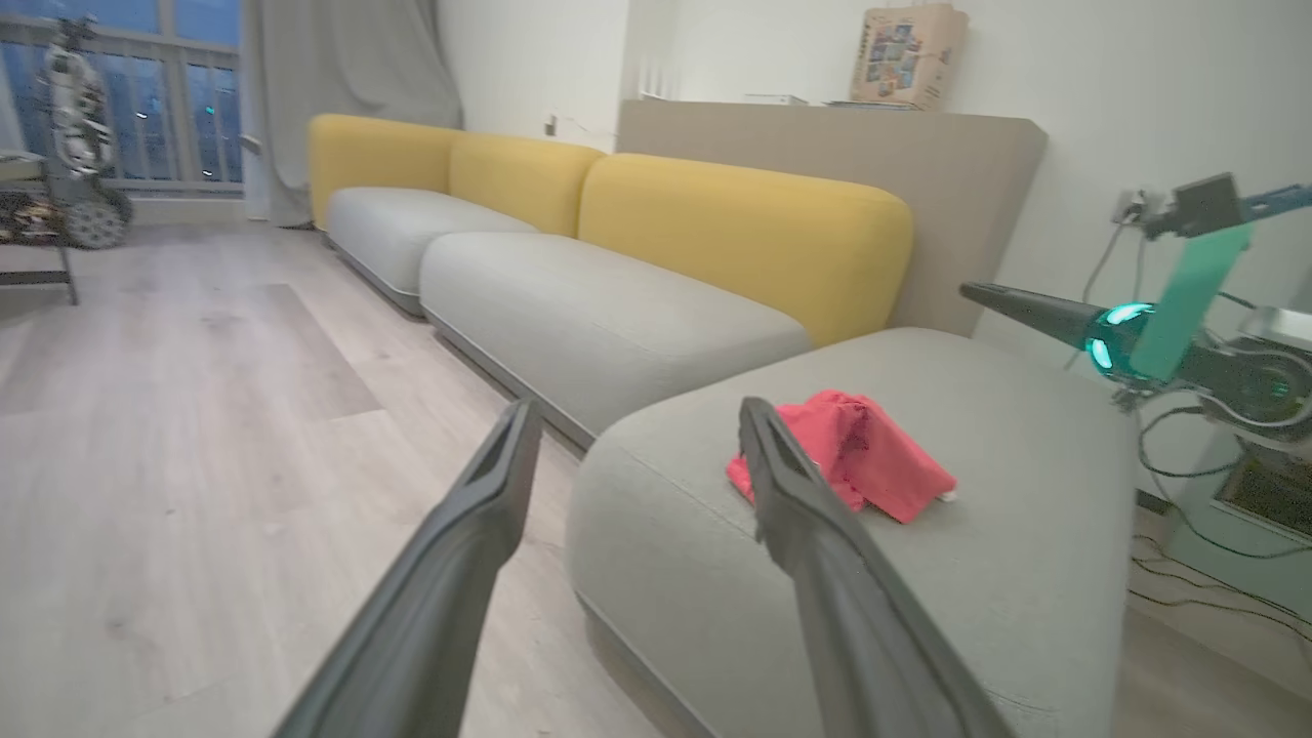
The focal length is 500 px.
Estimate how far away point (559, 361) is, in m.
1.097
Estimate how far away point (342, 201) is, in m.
2.149
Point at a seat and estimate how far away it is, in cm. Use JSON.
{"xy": [384, 218], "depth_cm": 178.7}
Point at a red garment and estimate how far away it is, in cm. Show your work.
Location: (882, 473)
Edge pixels: (807, 402), (920, 509)
Span in the image = sqrt((920 - 807)^2 + (509 - 402)^2) = 156 px
Real span: about 14.5 cm
Depth = focal length * real span / span in the image = 500 * 14.5 / 156 = 46.5 cm
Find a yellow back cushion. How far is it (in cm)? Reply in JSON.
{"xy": [794, 239], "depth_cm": 129.9}
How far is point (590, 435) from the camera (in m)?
1.032
